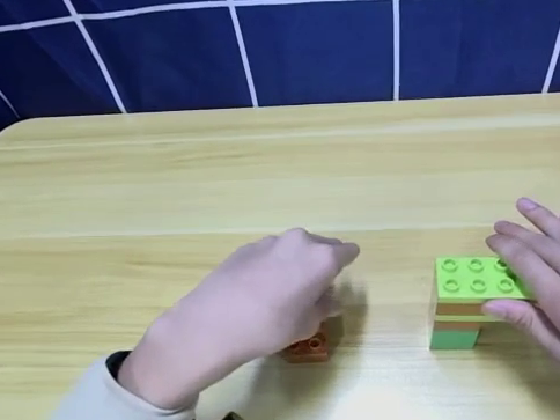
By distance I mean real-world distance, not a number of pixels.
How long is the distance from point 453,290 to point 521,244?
0.169 feet

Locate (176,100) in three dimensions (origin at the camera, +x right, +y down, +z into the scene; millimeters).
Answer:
(-112, -134, 621)

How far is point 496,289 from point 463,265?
0.084ft

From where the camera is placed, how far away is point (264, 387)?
1.307ft

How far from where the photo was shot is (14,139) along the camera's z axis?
0.643 m

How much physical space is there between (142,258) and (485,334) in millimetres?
298

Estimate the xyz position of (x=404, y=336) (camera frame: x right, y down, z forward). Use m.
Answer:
(0.097, 0.109, 0.406)

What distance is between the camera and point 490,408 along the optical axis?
353mm

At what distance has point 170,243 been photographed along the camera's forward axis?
491mm

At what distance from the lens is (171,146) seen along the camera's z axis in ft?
1.879

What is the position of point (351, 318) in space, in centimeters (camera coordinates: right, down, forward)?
(5.8, 9.7, 42.4)

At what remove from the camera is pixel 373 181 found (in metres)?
0.488

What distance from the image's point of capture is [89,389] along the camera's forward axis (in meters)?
0.275

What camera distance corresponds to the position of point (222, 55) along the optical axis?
578mm

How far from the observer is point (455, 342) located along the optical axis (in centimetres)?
37.0
